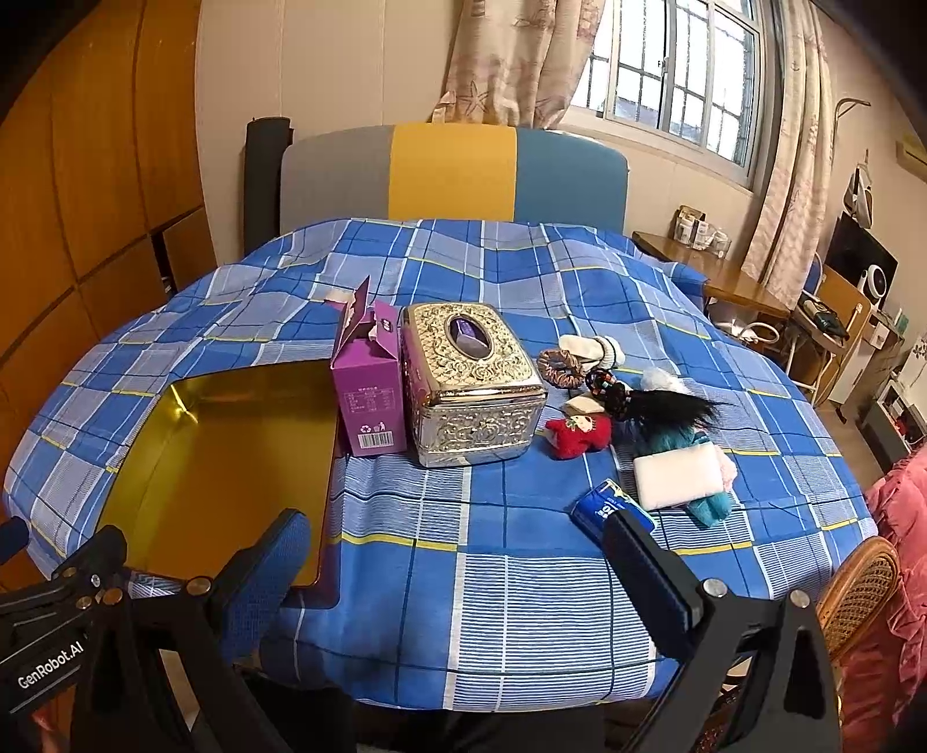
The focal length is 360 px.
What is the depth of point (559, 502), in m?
0.337
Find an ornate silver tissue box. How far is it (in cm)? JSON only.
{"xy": [473, 383], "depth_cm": 30.7}
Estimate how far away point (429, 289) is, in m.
0.692
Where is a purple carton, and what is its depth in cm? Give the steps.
Location: (371, 394)
Endpoints: (331, 369), (400, 364)
Size in pixels = sqrt((400 - 331)^2 + (369 - 364)^2) = 69 px
Physical size ≈ 6.0 cm
Distance from the camera = focal length * physical size / size in pixels = 360 * 6.0 / 69 = 31.3 cm
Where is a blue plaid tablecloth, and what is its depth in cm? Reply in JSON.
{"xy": [464, 278], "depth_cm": 73.8}
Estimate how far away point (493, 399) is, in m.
0.308
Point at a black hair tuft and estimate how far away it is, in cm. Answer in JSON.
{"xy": [667, 403], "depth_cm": 34.8}
